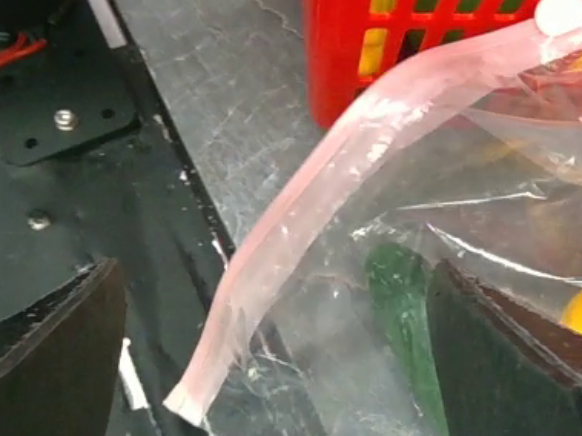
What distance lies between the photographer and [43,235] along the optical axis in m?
0.32

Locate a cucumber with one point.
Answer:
[396, 303]

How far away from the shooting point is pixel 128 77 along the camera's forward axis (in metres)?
0.35

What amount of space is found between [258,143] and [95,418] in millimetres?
232

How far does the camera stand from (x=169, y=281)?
0.32 metres

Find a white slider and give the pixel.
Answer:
(559, 14)

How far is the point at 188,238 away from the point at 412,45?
13.9 centimetres

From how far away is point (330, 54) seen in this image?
0.837 ft

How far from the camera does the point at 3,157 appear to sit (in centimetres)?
32.5

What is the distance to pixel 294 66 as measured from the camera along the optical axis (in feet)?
1.18

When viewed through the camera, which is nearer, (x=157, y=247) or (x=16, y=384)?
(x=16, y=384)

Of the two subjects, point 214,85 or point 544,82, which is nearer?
point 544,82

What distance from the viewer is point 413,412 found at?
0.30 m

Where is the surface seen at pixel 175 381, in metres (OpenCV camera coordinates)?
(-0.052, 0.073, 0.299)

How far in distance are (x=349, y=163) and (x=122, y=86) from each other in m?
0.19

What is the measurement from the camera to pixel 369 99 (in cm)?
19.3

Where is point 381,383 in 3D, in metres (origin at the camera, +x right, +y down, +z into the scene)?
(0.041, 0.075, 0.306)

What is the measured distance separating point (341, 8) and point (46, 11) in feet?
0.62

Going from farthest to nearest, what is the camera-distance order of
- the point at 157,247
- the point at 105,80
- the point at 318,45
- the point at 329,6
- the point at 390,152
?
the point at 105,80, the point at 157,247, the point at 318,45, the point at 329,6, the point at 390,152
